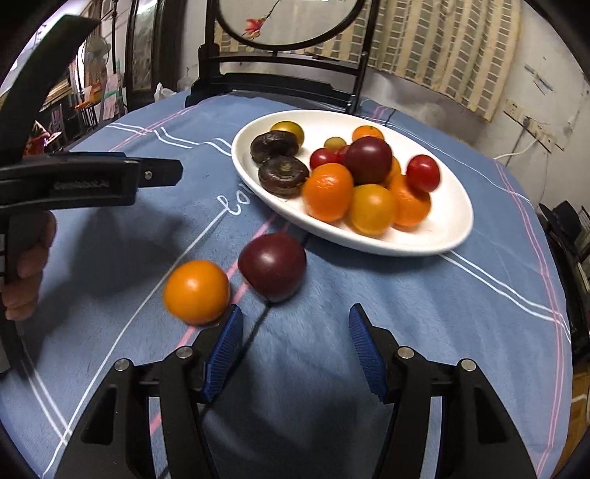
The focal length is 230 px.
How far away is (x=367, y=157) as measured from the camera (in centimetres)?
15.1

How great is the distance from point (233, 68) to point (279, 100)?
38.38 inches

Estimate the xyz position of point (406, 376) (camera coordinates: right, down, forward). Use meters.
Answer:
(0.037, 0.042, 0.061)

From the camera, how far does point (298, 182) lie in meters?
0.18

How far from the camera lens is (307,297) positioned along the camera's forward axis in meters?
0.14

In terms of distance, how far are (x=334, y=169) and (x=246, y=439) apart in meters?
0.17

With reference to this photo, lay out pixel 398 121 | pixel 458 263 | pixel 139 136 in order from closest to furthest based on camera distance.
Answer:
pixel 458 263 → pixel 139 136 → pixel 398 121

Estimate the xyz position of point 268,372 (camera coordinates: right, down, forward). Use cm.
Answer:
(-1.5, 6.5, 10.8)

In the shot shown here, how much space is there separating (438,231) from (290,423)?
18.9 cm

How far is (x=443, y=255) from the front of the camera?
17.7cm

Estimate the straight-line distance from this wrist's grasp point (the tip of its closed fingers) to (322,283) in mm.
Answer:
28

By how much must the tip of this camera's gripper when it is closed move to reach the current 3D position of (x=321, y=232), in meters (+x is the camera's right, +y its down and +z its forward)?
(0.014, -0.047, 0.009)

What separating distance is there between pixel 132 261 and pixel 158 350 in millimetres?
75

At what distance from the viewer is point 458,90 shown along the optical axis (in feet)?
1.66

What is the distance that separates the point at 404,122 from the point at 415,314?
0.47m

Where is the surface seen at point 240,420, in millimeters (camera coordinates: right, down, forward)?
(-28, 87, 89)

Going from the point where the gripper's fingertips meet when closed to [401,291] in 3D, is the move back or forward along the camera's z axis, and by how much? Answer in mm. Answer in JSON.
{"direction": "forward", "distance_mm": 20}

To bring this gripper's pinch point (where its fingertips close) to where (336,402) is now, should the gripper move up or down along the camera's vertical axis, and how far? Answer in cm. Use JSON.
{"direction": "down", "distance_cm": 4.5}

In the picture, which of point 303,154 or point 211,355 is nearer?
point 211,355

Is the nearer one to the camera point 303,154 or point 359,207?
point 359,207

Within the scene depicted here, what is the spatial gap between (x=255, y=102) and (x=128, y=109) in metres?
1.75

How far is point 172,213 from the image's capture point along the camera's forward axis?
0.17 metres

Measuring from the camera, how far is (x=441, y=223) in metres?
0.19

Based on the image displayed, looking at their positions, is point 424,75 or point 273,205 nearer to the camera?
point 273,205

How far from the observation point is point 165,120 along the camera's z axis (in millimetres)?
311

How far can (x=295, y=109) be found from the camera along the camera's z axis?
0.38m

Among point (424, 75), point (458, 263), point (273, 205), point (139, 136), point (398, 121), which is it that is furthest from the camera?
point (424, 75)
